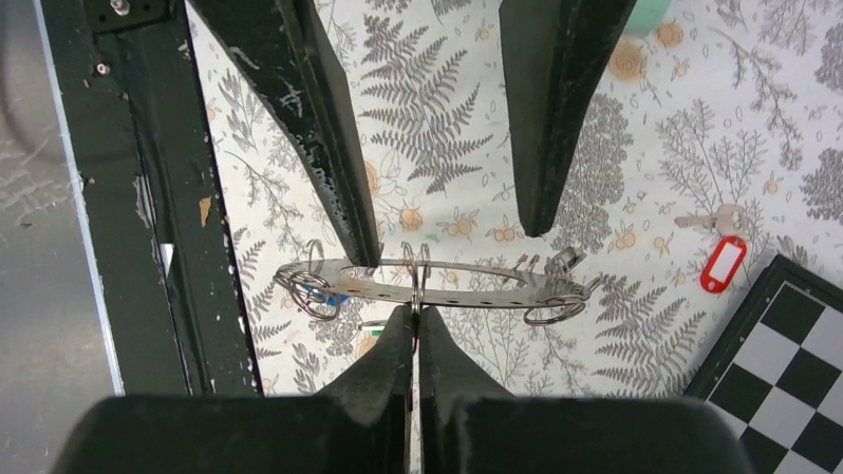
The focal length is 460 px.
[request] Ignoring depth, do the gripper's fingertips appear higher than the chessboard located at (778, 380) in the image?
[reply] Yes.
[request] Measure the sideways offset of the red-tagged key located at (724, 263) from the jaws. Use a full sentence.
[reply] Laterally, the red-tagged key located at (724, 263) lies away from the gripper tips by 0.244 meters to the right.
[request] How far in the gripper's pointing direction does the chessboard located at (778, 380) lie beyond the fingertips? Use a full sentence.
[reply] The axial distance from the jaws to the chessboard located at (778, 380) is 0.068 meters.
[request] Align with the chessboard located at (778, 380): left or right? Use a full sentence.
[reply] To bring the tool in line with the chessboard located at (778, 380), nudge it right.
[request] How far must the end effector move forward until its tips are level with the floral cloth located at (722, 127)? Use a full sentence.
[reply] The fingertips would draw even with the floral cloth located at (722, 127) after a forward move of 0.229 meters.
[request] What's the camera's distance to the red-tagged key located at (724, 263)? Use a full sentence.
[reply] Measured from the camera, the red-tagged key located at (724, 263) is 0.362 meters away.
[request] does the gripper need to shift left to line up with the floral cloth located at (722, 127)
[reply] No
